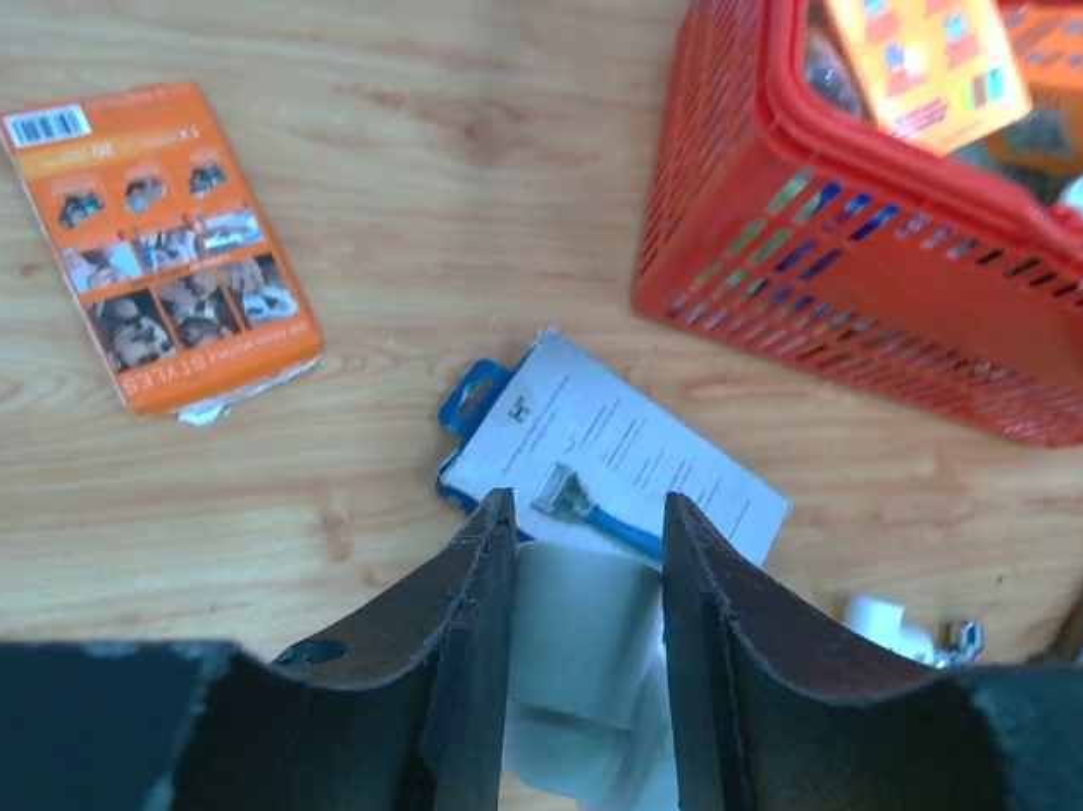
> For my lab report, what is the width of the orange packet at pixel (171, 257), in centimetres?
10.1 centimetres.
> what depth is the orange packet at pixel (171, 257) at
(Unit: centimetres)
39.0 centimetres.
